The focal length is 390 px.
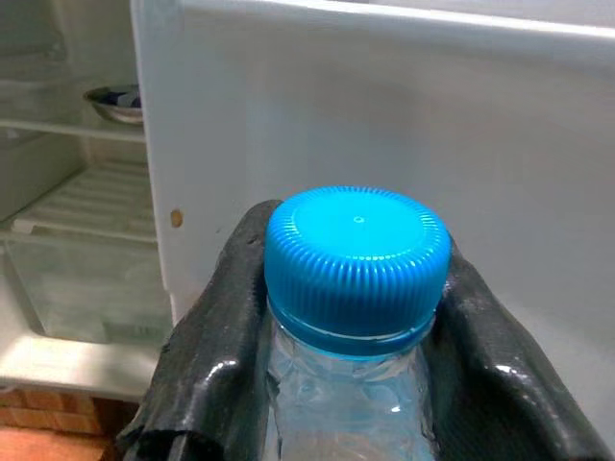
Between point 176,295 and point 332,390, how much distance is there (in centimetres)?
27.0

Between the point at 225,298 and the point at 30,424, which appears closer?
the point at 225,298

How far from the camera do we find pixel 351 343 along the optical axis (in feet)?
0.197

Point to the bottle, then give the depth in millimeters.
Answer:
[356, 318], 58 millimeters

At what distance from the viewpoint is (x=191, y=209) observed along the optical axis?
280 millimetres

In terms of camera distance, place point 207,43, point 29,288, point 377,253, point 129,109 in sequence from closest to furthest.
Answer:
point 377,253 → point 207,43 → point 129,109 → point 29,288

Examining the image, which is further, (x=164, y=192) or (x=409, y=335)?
(x=164, y=192)

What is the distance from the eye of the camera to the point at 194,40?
0.217 metres

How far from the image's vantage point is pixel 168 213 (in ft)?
0.904

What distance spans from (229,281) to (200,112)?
204mm

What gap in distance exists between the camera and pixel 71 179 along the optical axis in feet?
2.369

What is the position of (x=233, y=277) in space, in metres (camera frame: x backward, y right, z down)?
(-0.067, -0.012, 0.009)

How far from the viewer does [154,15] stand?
0.209 metres

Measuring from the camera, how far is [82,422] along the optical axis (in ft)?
2.362

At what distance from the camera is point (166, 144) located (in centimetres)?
24.9

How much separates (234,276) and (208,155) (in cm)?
21.1

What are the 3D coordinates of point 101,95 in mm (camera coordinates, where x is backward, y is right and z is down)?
(-534, -279, -183)

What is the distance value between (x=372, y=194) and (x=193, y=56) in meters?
0.189
